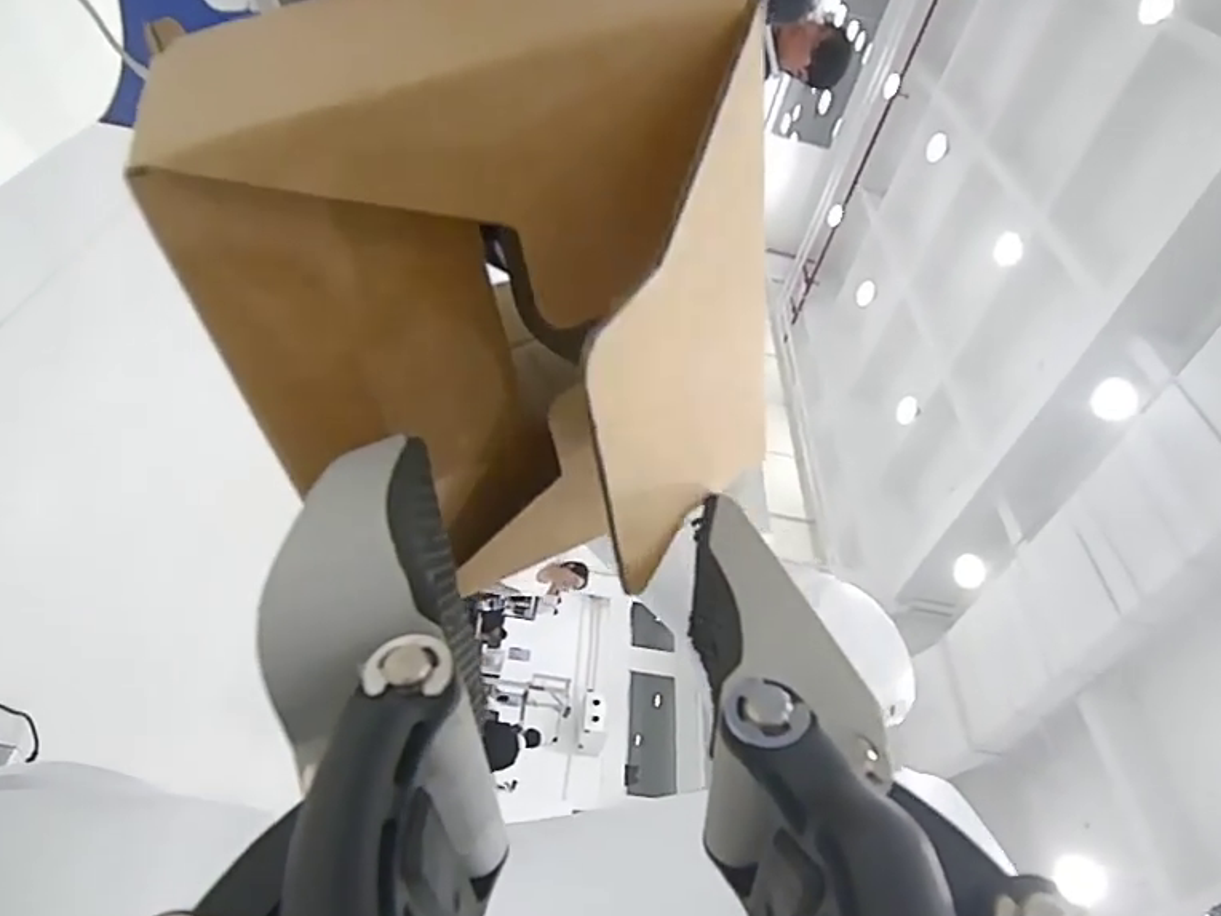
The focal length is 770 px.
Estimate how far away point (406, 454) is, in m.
0.110
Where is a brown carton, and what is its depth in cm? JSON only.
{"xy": [328, 155], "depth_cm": 8.9}
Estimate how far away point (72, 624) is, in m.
1.774
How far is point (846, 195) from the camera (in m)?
8.588
